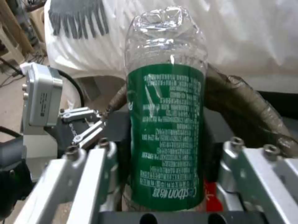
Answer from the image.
Q: At what distance from the camera does pixel [13, 23] appear?
A: 222.3 cm
Q: Where along the depth axis is pixel [284, 44], counting from the camera?
A: 32.5 cm
Q: How do pixel [225, 11] and pixel [80, 13] compare, which is closer to the camera?
A: Pixel [225, 11]
Q: Checking: how far is pixel [94, 96] from my camera right now?
A: 106.2 cm
